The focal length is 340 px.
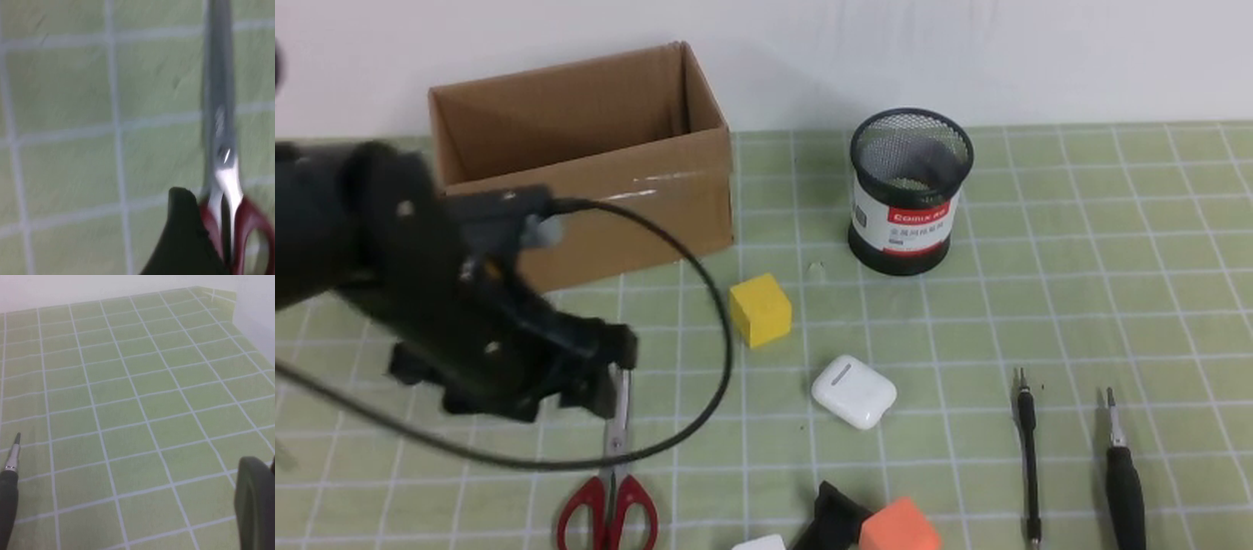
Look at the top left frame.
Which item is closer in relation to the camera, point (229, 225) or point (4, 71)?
point (4, 71)

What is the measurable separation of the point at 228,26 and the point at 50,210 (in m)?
0.12

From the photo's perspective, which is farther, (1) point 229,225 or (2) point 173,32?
(1) point 229,225

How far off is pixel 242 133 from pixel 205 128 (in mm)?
20

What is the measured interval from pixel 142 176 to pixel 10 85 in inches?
2.92

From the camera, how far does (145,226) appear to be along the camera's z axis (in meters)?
0.17

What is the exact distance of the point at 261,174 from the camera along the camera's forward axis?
7.32 inches

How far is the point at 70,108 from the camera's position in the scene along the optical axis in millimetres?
158

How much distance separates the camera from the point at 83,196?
0.17 meters

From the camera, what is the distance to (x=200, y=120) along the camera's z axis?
0.17 meters

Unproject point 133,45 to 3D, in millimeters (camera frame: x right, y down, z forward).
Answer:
(-2, -43, 160)

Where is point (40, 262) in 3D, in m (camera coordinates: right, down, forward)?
(-0.047, 0.060, 0.165)

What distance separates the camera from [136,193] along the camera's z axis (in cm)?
17.1

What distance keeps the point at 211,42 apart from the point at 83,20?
6.1 centimetres

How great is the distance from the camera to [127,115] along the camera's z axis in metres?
0.16

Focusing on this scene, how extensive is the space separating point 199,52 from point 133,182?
7.1cm

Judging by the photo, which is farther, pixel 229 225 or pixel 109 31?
pixel 229 225

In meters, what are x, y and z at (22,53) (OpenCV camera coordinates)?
(-0.050, -0.036, 0.150)

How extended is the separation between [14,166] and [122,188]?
0.168 ft

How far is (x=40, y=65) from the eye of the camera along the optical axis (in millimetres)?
152

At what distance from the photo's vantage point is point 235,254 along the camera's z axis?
191mm
